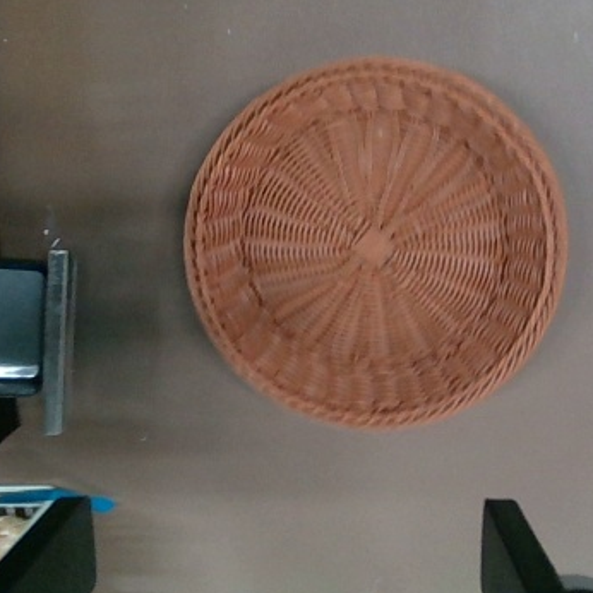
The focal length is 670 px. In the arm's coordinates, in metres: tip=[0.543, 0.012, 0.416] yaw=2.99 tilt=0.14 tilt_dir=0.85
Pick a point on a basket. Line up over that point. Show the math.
Basket: pixel (376, 240)
Going straight down, the gripper lands at: (361, 223)
Gap right in the picture ≈ 0.012 m
Gap up in the picture ≈ -0.014 m
Picture right, in the arm's axes = (cos(yaw), sin(yaw)) = (cos(2.99), sin(2.99)) = (-0.989, 0.151)
Picture up, in the arm's axes = (-sin(yaw), cos(yaw)) = (-0.151, -0.989)
Move = gap right * picture right + gap up * picture up = 0.012 * (-0.989, 0.151) + (-0.014) * (-0.151, -0.989) = (-0.010, 0.016) m
Target = tip + move = (0.543, 0.012) + (-0.010, 0.016) = (0.533, 0.028) m
Distance to move = sqrt((-0.010)^2 + 0.016^2) = 0.019 m
Lined up before moving (within 0.02 m)? 0.019 < 0.02, so yes
